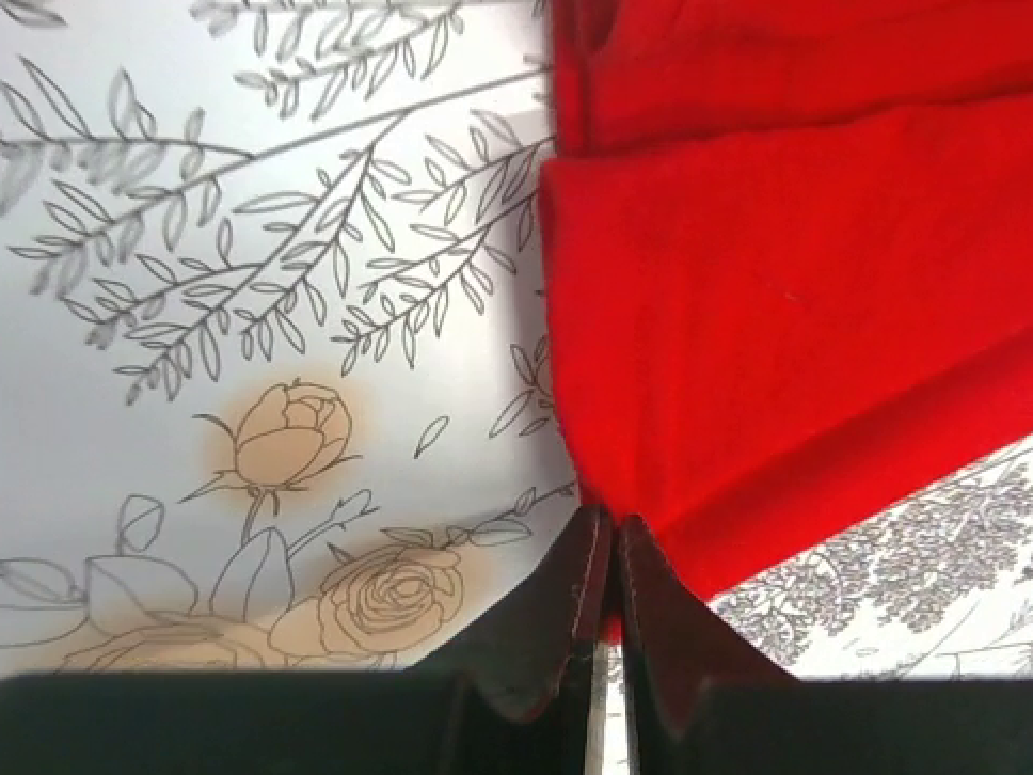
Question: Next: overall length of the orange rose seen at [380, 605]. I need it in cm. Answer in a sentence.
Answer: At full length, the orange rose seen at [380, 605] measures close to 3.3 cm.

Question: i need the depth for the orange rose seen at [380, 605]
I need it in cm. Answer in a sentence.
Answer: Relative to the camera, the orange rose seen at [380, 605] sits at a depth of 15.0 cm.

